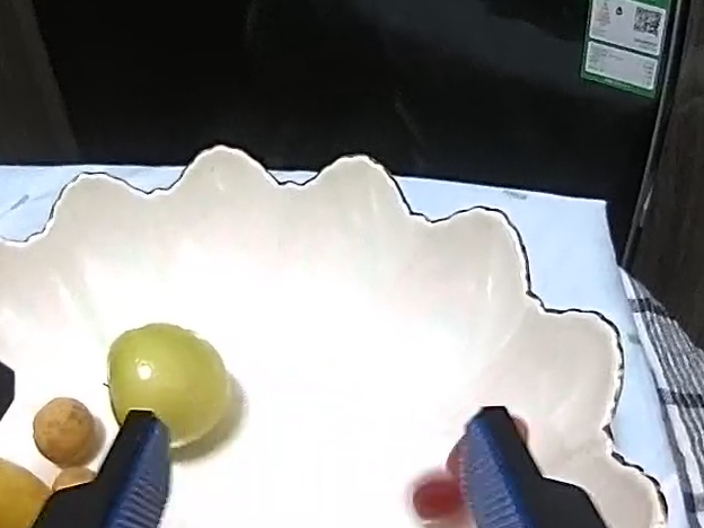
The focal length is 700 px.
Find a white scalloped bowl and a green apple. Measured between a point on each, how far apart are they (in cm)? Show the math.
White scalloped bowl: pixel (35, 278), depth: about 28.4 cm
Green apple: pixel (170, 381), depth: about 23.7 cm
Offset in the image plane: about 7.8 cm
Depth offset = 28.4 - 23.7 = 4.7 cm
Distance = sqrt(offset in the image plane^2 + depth offset^2) = sqrt(7.8^2 + 4.7^2) = 9.1 cm
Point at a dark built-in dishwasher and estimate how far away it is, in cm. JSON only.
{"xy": [362, 7], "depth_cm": 43.0}
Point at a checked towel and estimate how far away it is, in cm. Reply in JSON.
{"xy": [701, 436], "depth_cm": 24.4}
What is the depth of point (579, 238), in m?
0.32
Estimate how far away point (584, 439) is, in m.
0.19
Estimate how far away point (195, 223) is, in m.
0.30
